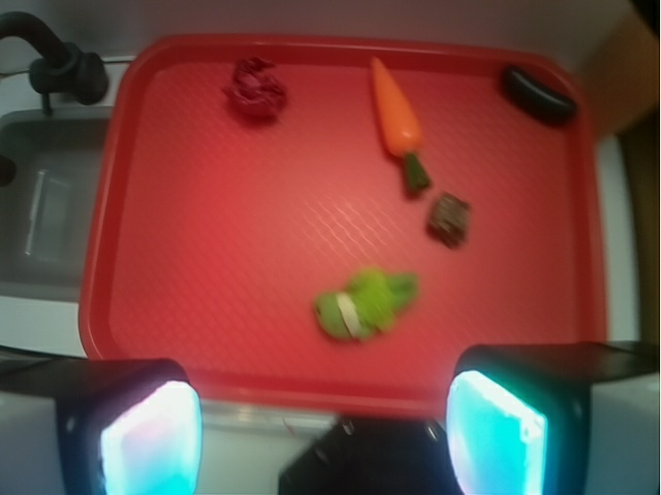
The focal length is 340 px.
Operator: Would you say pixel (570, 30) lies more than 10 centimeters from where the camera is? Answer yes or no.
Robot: Yes.
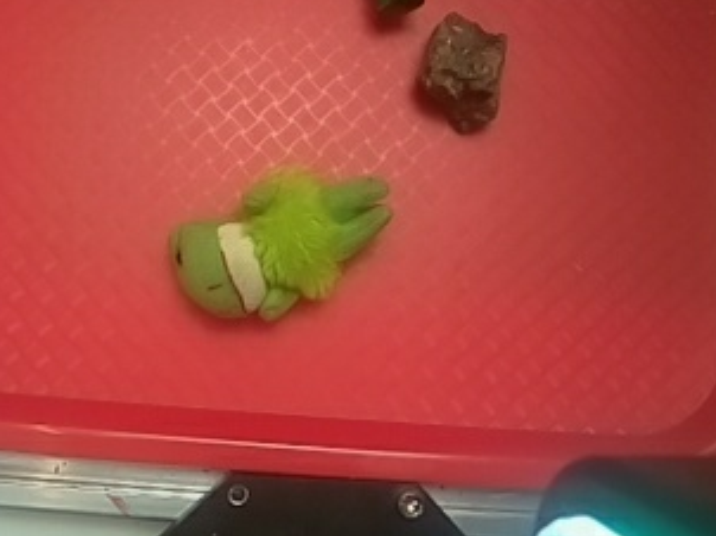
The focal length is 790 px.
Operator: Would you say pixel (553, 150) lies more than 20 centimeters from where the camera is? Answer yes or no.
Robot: Yes.
